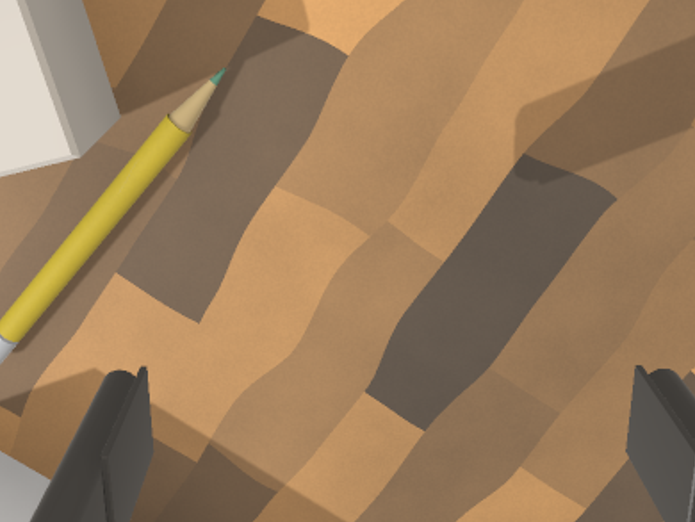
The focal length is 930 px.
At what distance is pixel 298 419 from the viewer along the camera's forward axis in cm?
26.8

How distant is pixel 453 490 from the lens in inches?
10.93

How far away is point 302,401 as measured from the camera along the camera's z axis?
0.874 ft

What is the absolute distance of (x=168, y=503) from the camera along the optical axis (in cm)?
27.9

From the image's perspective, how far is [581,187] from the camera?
243 millimetres

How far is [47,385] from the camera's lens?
264 millimetres

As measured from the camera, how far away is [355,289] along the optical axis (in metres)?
0.254
